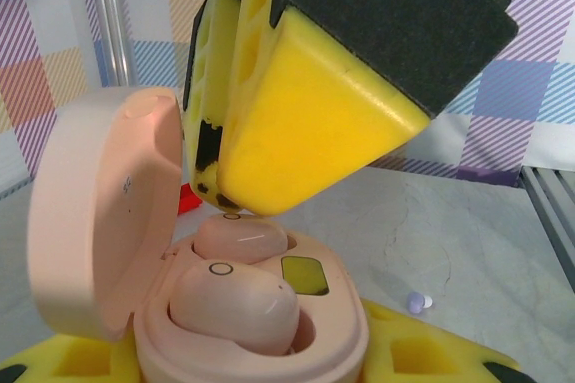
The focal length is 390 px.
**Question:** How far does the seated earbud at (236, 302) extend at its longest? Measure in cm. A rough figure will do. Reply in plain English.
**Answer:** I'd say 2cm.

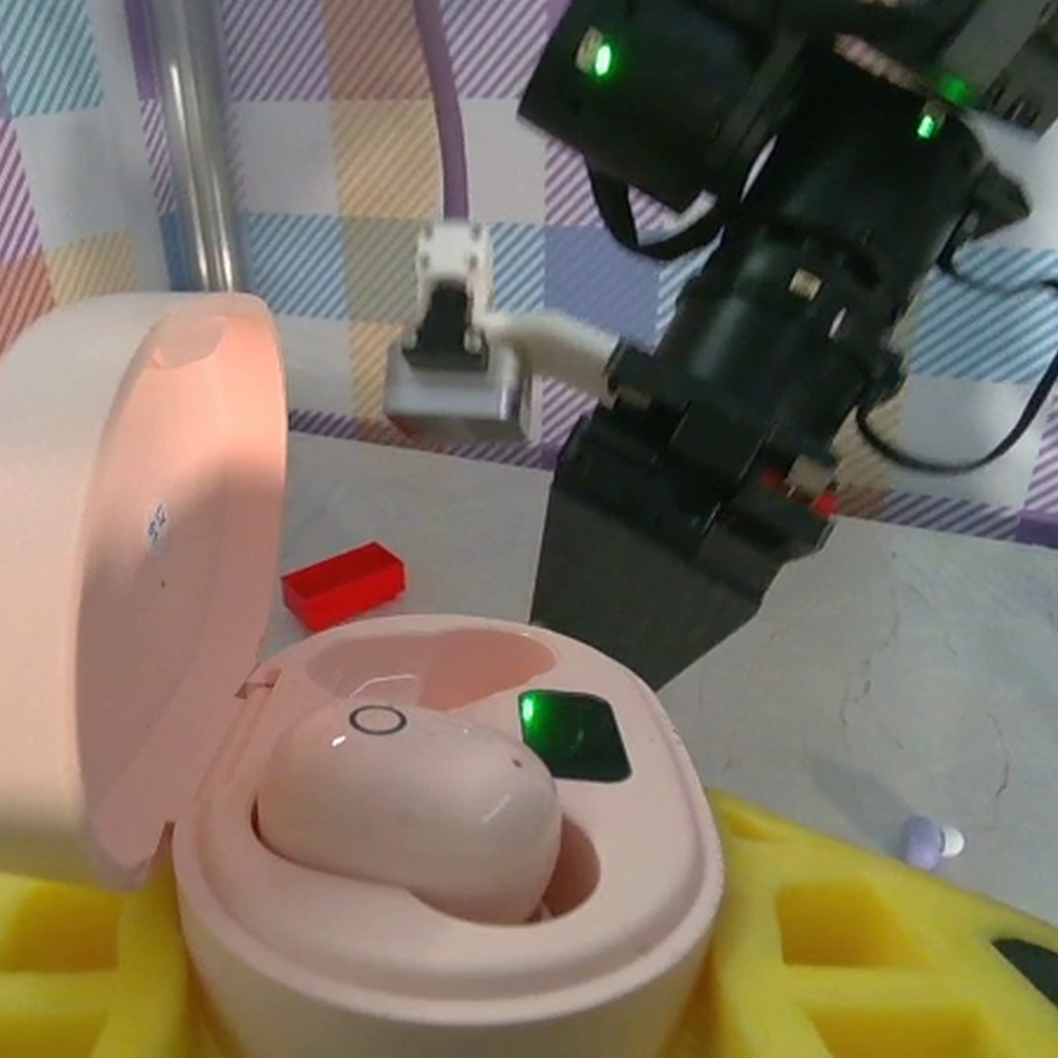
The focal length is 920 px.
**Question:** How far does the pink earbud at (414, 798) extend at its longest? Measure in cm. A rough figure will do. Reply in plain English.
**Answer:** I'd say 2cm.

